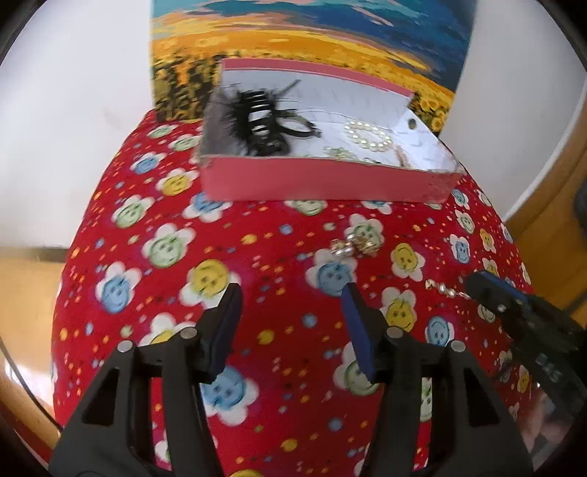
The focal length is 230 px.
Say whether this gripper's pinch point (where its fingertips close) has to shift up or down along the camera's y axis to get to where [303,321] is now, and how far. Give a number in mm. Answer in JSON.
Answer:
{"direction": "down", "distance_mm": 22}

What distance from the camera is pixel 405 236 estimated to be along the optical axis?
0.191 meters

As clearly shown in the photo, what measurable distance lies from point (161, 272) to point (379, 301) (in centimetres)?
15.8

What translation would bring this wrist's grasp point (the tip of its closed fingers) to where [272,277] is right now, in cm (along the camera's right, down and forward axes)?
(-1.2, -0.5, 2.2)

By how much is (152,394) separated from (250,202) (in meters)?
0.165

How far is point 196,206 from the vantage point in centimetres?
17.7

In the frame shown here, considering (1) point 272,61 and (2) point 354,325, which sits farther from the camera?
(1) point 272,61

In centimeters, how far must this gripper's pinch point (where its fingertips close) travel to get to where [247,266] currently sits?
3.9

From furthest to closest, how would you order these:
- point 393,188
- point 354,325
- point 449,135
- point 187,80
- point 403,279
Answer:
point 449,135 > point 187,80 > point 393,188 > point 403,279 > point 354,325

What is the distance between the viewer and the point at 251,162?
5.99 inches

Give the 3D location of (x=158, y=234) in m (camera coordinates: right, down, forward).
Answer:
(-0.103, 0.000, 0.155)

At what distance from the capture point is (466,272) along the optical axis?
0.178 meters

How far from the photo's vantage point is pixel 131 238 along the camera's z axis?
0.488 ft

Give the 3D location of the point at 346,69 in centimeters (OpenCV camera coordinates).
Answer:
(7.3, -21.2, 22.7)

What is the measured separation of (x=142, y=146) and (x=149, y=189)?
90 millimetres

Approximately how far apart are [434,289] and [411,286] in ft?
0.084

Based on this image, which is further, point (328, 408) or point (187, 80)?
point (187, 80)

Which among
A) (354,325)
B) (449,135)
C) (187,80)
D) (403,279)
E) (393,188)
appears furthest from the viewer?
(449,135)

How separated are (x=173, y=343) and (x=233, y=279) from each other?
8.0 centimetres

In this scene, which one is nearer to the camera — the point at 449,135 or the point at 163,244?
the point at 163,244

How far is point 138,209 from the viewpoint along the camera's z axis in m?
0.166

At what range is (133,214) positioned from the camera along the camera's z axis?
162 mm

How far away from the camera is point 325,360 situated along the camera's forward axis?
0.404 feet

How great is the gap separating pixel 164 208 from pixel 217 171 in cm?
6.2

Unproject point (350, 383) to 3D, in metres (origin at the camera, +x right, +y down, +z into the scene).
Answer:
(0.038, 0.093, 0.114)

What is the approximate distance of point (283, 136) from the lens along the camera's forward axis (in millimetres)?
247

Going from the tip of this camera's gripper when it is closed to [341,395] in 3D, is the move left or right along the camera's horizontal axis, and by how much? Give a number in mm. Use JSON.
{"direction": "right", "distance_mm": 31}
